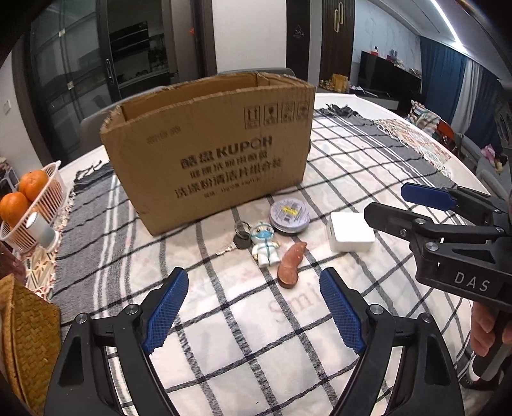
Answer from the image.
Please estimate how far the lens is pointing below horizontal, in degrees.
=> Around 47°.
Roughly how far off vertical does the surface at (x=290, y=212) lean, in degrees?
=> Around 88°.
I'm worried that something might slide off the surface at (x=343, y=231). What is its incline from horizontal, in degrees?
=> Around 2°.
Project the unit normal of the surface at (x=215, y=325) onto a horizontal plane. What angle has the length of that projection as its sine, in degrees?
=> Around 0°.
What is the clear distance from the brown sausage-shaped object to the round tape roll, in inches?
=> Around 0.5 inches.
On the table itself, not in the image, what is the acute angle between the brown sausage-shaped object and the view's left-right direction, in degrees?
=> Around 70°.
